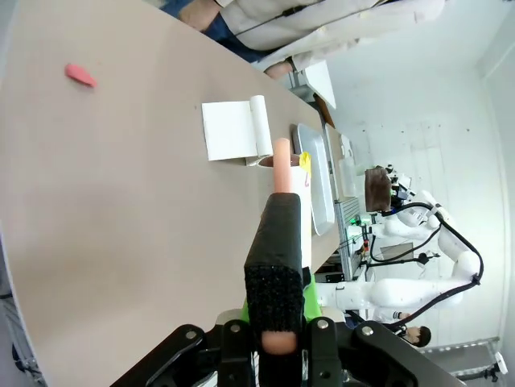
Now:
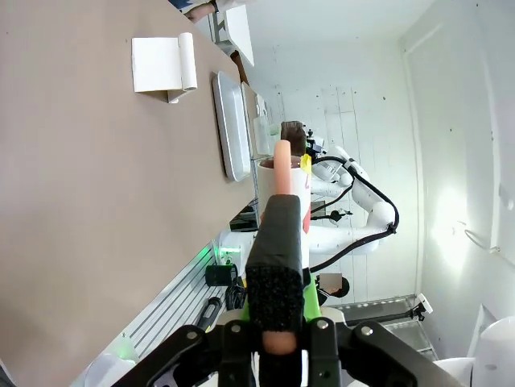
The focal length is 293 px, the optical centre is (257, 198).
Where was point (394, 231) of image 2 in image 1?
[478, 283]
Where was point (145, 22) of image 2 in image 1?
[215, 84]
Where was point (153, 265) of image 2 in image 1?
hidden
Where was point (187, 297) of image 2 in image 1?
hidden
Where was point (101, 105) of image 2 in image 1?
[173, 179]
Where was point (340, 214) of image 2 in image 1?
[428, 257]
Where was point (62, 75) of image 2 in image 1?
[129, 154]
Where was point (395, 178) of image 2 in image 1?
[483, 214]
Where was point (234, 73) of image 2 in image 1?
[315, 121]
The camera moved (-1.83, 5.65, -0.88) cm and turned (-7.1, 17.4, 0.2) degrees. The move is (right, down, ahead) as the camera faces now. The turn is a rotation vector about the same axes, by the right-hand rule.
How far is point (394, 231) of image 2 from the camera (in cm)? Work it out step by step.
In image 1: (478, 283)
Lens distortion: too large to triangulate
Depth by eye ≈ 105.0 cm
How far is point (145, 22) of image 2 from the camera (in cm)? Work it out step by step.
In image 1: (215, 84)
Lens distortion: too large to triangulate
Depth by eye ≈ 46.7 cm
